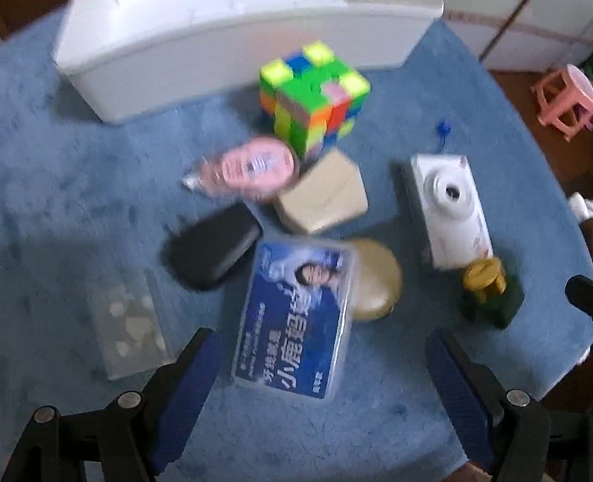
Question: Using depth, how far is the beige box at pixel (x=325, y=195) from the white bin at pixel (x=235, y=25)?
Answer: 13.1 centimetres

Question: Where along the depth axis is the blue printed label at pixel (x=295, y=317), counting from the camera?
Answer: 16.8 centimetres

Question: Checking: how far is the round tan disc at pixel (x=375, y=277) from my camera right now?
Answer: 20.2 centimetres

Question: At what distance from the camera does the colour cube at pixel (x=314, y=97) appear?
Answer: 19.3 centimetres

Question: Estimate how far from the lens the spot at pixel (x=246, y=418) is.
Answer: 18.5 centimetres

Question: Are the camera and the black pouch-like case at pixel (x=213, y=253) separated by more than 9 centimetres? Reply YES or NO.
Answer: YES

Question: I'd like the distance from the camera to the pink round packet at pixel (x=256, y=166).
Answer: 21.6 centimetres

Question: nearer the camera? the spot at pixel (x=275, y=123) or the white bin at pixel (x=235, y=25)
Answer: The white bin at pixel (x=235, y=25)

